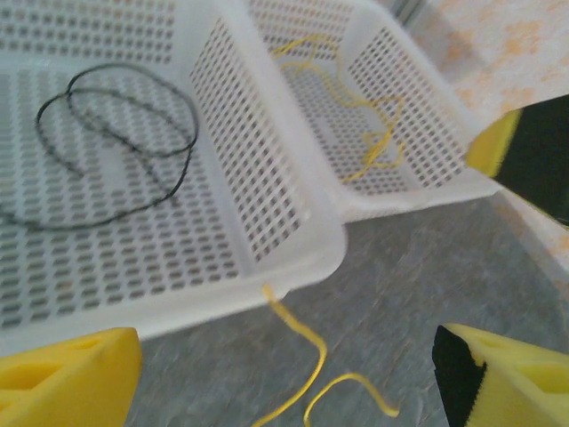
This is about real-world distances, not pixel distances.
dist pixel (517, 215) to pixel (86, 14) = 65.4 centimeters
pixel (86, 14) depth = 34.1 centimeters
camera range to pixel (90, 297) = 25.6 centimeters
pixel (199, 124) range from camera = 38.5 centimeters
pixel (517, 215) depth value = 56.8 centimeters
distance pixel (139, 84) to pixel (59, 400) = 38.7 centimeters
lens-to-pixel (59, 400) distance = 6.4 centimeters
